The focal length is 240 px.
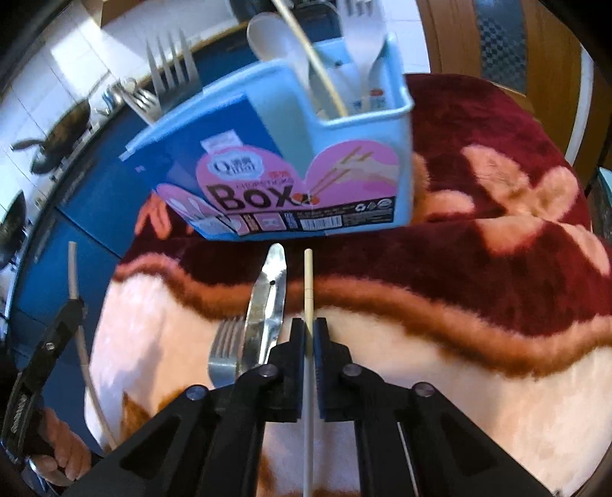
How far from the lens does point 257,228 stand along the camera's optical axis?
0.535 ft

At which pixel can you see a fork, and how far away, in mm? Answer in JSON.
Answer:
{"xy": [226, 352], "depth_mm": 138}

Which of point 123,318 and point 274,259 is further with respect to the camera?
point 123,318

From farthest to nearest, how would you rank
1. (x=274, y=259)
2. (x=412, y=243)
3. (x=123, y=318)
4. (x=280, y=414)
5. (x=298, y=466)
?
(x=123, y=318)
(x=274, y=259)
(x=412, y=243)
(x=298, y=466)
(x=280, y=414)

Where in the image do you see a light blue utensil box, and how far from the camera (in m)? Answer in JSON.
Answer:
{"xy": [291, 164], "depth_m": 0.104}

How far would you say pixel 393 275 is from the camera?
129 millimetres

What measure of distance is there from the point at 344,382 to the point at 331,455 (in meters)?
0.060

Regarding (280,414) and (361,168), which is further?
(361,168)

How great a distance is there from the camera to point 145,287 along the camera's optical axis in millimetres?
212

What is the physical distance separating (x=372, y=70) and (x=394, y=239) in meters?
0.109

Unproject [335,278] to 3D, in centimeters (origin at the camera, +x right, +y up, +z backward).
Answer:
(1.7, -0.8, -14.1)

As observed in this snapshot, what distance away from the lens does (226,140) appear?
91 millimetres

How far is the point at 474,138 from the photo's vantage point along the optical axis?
15.5 centimetres

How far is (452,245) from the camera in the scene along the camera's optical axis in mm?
123

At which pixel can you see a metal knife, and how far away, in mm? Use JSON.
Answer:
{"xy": [268, 298], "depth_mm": 144}

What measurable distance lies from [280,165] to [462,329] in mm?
125

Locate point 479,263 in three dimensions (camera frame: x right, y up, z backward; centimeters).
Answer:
(10.2, 0.1, -11.1)

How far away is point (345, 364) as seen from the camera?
8.6 centimetres

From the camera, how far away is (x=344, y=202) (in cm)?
13.1

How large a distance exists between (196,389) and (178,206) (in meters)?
0.142
